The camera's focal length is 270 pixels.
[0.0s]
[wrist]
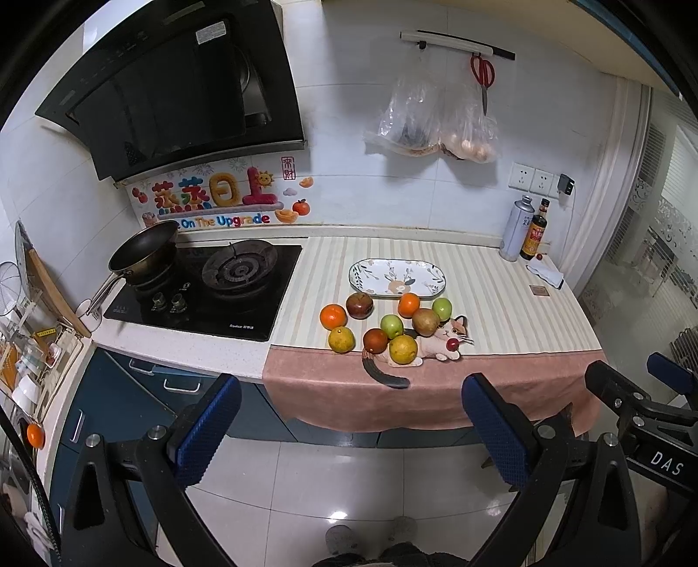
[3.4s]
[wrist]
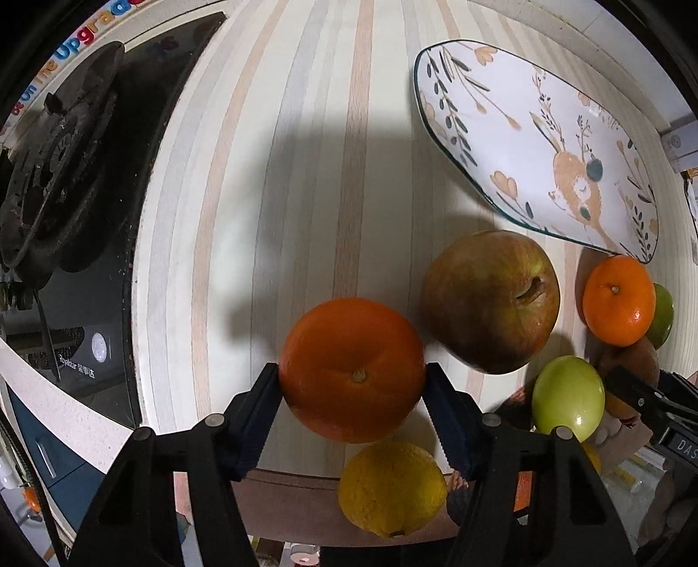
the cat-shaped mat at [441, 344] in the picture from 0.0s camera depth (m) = 0.610
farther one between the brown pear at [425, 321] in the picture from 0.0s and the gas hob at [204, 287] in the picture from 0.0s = gas hob
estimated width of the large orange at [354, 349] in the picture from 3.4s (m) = 0.057
